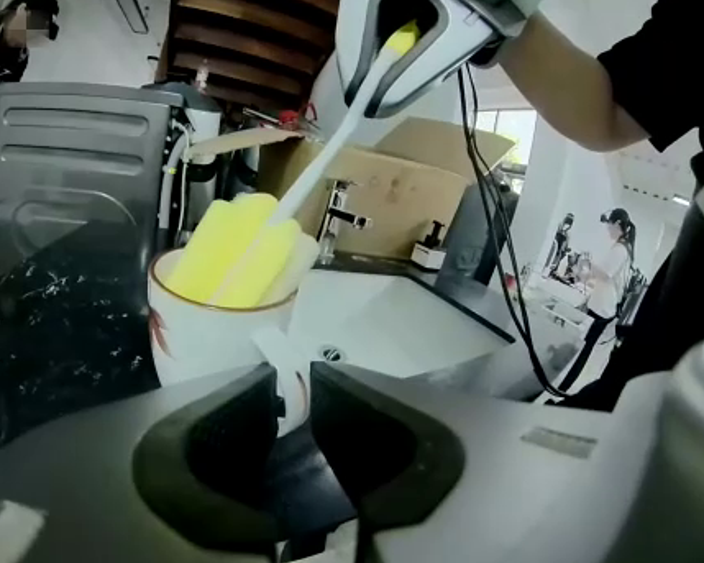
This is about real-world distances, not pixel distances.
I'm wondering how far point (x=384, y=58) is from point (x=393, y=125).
Approximately 131.2 cm.

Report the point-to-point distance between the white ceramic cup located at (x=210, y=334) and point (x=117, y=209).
Approximately 59.4 cm.

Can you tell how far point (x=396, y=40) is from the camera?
Approximately 11.8 cm.

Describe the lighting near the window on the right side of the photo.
Bright, overexposed

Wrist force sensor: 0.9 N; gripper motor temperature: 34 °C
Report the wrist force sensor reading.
0.9 N

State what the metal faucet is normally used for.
It is used to dispense and control the flow of water.

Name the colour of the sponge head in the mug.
Yellow

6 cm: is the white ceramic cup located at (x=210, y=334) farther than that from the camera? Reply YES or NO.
YES.

